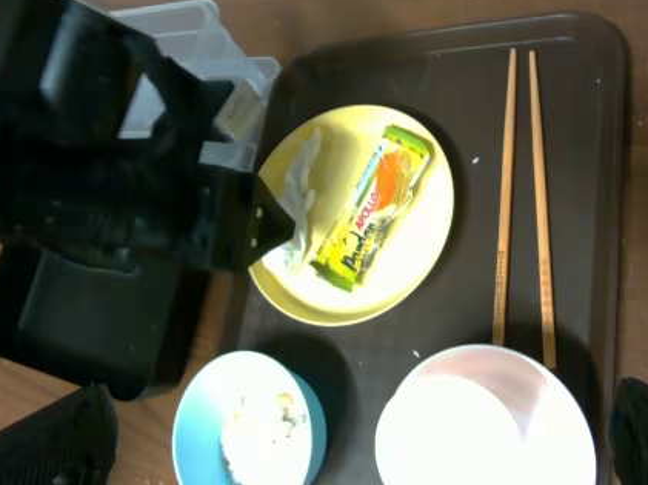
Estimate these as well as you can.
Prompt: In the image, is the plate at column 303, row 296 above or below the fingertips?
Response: above

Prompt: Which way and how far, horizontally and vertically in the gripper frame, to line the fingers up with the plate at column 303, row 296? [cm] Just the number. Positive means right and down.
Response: (-4.2, 14.0)

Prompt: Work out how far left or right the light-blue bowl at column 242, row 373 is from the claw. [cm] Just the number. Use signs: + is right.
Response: -8.7

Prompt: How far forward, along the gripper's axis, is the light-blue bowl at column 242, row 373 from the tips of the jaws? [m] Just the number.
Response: 0.239

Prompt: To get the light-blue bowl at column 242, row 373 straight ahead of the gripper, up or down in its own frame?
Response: down

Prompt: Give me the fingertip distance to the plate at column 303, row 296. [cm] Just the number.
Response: 32.0

